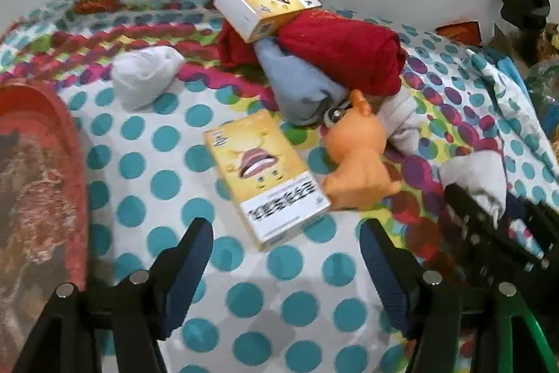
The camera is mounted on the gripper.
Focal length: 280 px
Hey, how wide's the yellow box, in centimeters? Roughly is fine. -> 5
